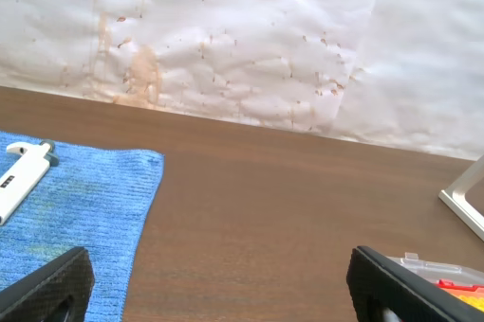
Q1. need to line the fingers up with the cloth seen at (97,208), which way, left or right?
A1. left

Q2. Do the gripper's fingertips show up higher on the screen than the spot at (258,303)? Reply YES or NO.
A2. YES

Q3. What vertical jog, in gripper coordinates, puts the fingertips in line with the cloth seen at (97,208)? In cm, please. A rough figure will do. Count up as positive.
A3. -13

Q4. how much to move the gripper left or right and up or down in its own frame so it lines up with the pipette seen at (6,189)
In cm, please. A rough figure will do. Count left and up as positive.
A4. 23, -10

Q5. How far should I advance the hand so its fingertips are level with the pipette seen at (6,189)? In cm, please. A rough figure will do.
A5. 18

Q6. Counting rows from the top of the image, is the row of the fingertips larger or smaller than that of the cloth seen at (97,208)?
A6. larger

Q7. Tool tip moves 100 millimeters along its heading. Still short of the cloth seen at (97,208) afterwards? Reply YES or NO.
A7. YES

